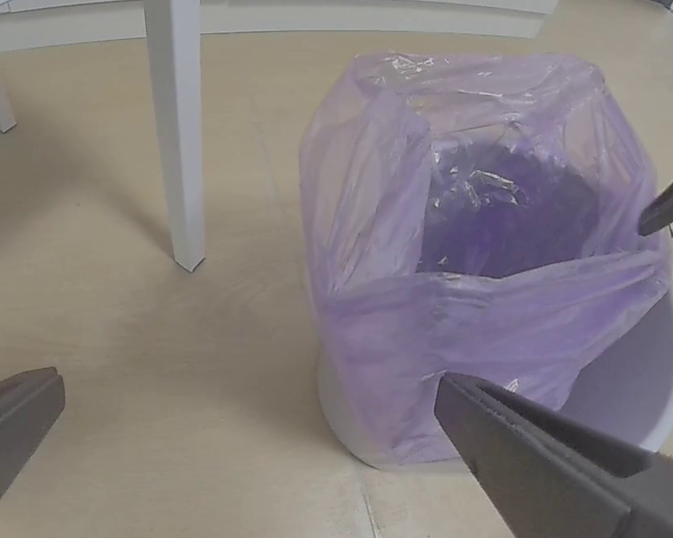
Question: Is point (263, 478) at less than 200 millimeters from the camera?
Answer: no

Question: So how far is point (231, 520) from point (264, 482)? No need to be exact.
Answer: 45 millimeters

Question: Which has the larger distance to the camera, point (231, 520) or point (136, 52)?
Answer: point (136, 52)

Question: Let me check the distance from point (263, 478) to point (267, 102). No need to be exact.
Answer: 515 millimeters

